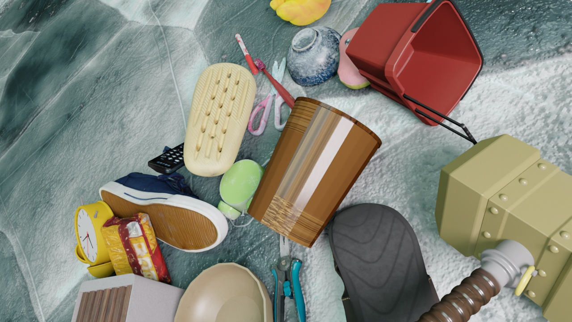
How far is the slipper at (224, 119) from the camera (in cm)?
72.7
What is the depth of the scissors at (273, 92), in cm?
73.8
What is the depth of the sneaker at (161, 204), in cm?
71.1
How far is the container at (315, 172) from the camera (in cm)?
55.8
